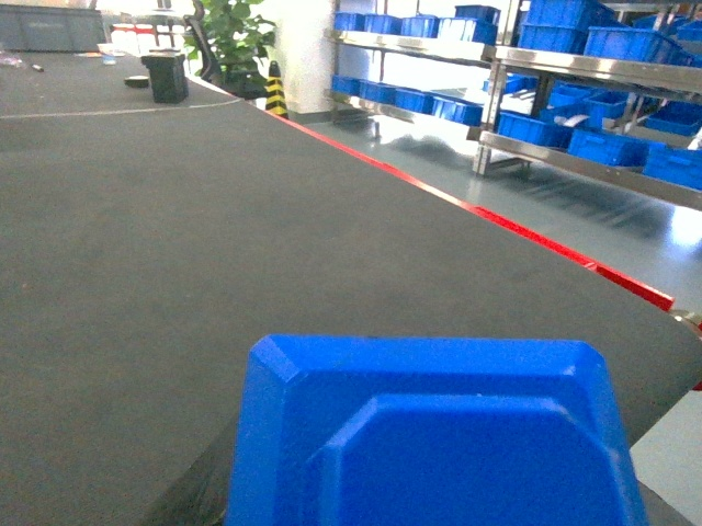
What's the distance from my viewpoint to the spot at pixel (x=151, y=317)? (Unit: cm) 45.2 cm.
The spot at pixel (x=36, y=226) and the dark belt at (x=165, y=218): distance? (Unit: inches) 6.6 in.
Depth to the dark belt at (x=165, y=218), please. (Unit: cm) 66.5 cm.
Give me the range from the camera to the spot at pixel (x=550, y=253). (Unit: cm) 62.6 cm.
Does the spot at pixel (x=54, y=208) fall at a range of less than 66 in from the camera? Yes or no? Yes.
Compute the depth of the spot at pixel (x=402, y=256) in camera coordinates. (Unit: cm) 59.6 cm.
